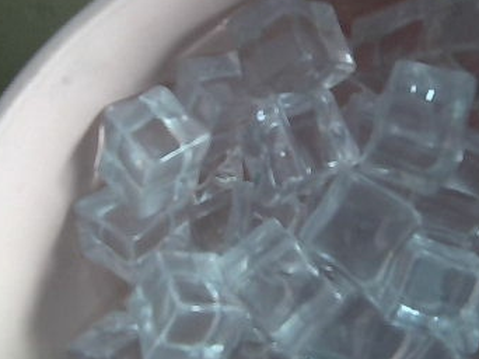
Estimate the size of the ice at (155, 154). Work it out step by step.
Physical span ~ 3.1 cm
Opposite edges: (108, 106), (191, 192)
Span in pixels = sqrt((191 - 108)**2 + (192 - 106)**2) = 120 px
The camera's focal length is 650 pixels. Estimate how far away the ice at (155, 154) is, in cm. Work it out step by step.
Distance from the camera = focal length * physical span / span in pixels = 650 * 3.1 / 120 = 16.8 cm
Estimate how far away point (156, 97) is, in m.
0.169
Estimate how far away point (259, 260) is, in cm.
16.4
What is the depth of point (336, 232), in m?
0.162
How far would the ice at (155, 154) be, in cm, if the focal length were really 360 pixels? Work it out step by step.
Distance from the camera = focal length * physical span / span in pixels = 360 * 3.1 / 120 = 9.3 cm
